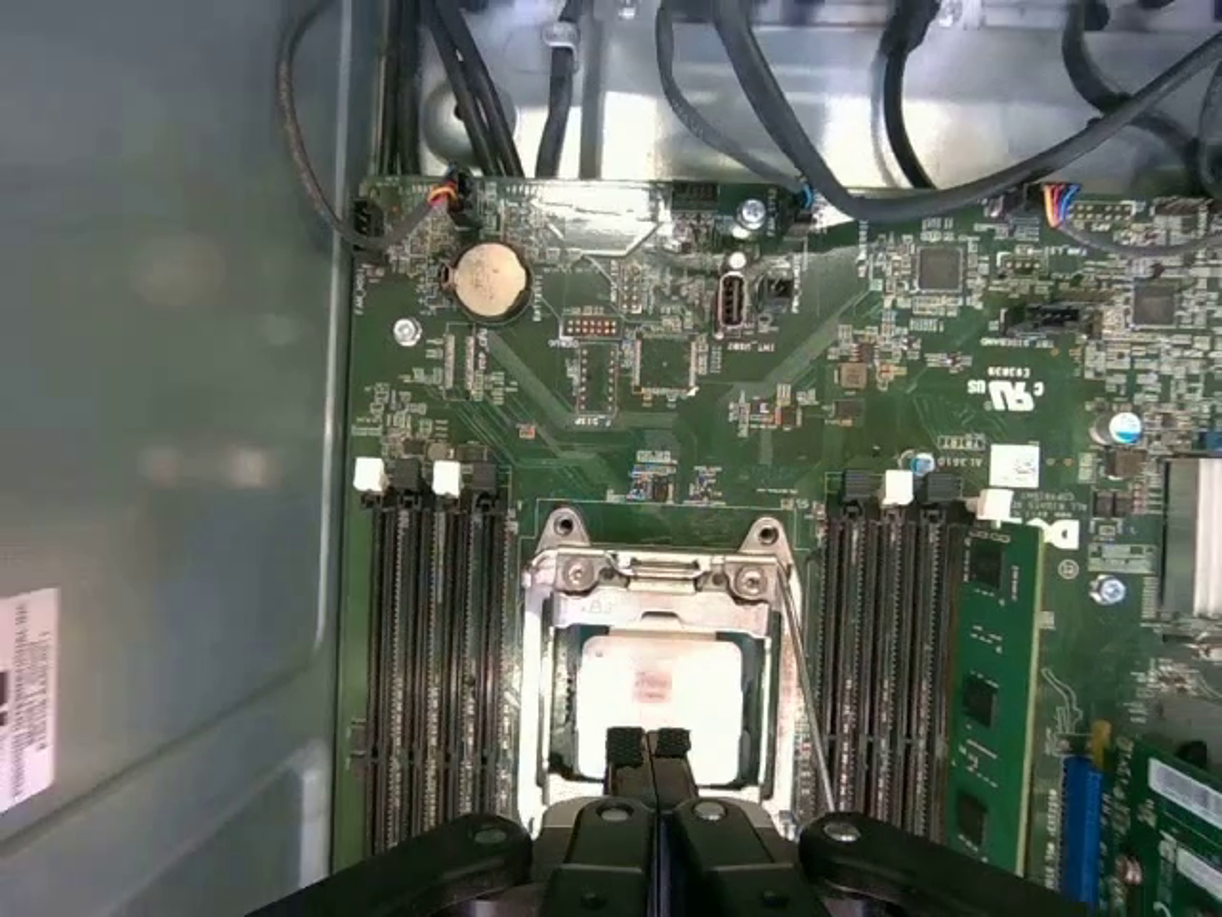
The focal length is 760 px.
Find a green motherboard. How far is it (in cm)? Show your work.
Pixel: (957, 400)
Opposite edges: (346, 518), (1161, 544)
Size in the image = sqrt((1161 - 346)^2 + (544 - 518)^2) = 815 px
Real size ≈ 22.4 cm
Depth = focal length * real size / size in the image = 760 * 22.4 / 815 = 20.9 cm
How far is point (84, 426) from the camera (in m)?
0.116
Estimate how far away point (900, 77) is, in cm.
21.1
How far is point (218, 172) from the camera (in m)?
0.149
